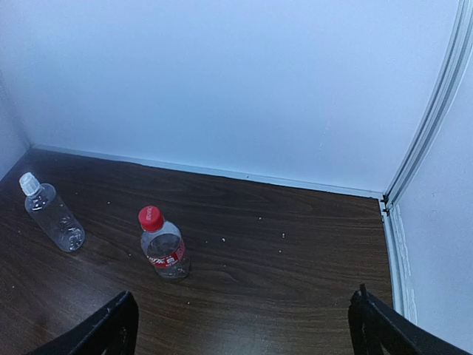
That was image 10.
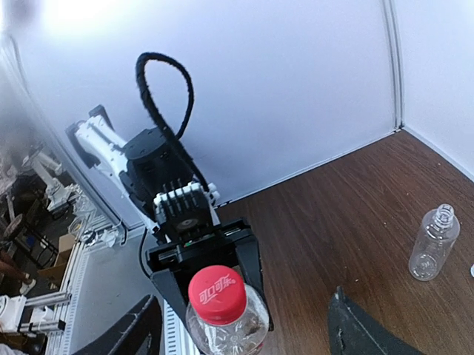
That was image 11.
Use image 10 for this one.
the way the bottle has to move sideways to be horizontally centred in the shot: right.
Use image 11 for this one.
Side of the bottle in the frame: right.
